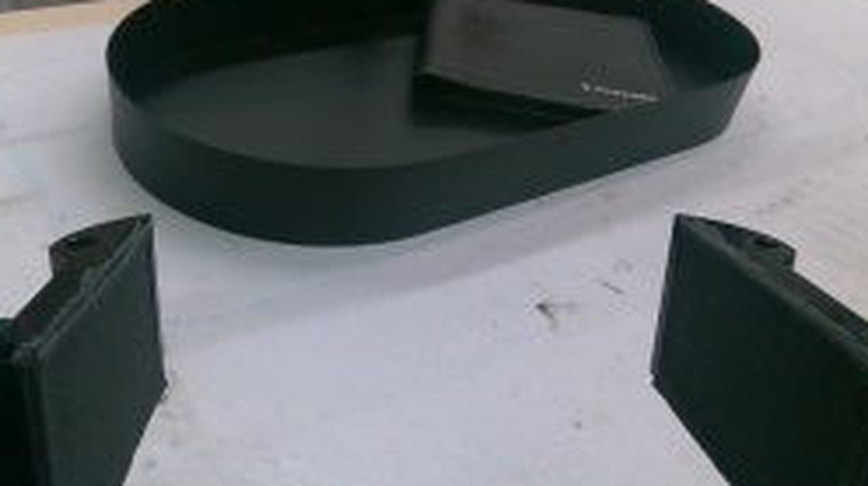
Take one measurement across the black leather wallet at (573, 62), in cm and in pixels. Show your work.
True size ≈ 11.3 cm
Endpoints: (423, 43), (666, 74)
Apparent size = √((666 − 423)² + (74 − 43)²) = 245 px
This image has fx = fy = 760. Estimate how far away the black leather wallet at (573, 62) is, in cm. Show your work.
Distance = focal length × true size ÷ apparent size = 760 × 11.3 ÷ 245 = 35.1 cm
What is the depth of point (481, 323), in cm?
22.6
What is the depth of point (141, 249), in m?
0.100
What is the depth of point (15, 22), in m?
0.357
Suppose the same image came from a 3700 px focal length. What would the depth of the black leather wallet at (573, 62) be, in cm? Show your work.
Distance = focal length × true size ÷ apparent size = 3700 × 11.3 ÷ 245 = 170.7 cm
